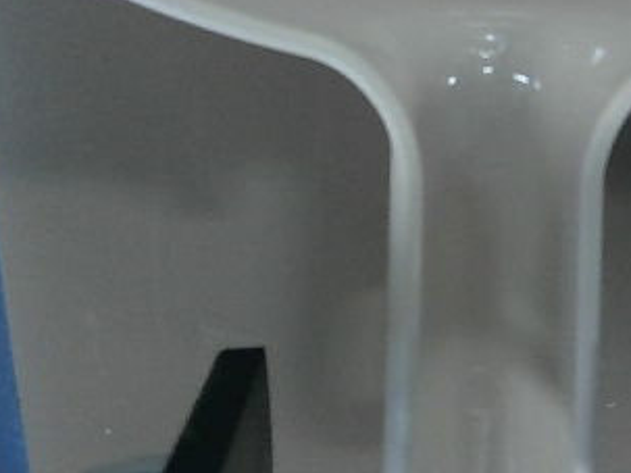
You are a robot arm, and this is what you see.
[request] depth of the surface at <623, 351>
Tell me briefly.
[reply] Close to 220 millimeters.
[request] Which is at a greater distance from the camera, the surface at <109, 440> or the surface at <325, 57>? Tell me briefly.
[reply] The surface at <109, 440>, I'd say.
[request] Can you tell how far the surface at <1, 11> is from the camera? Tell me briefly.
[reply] Looks like 199 millimeters.
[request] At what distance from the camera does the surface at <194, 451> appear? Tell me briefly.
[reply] 122 millimeters, roughly.
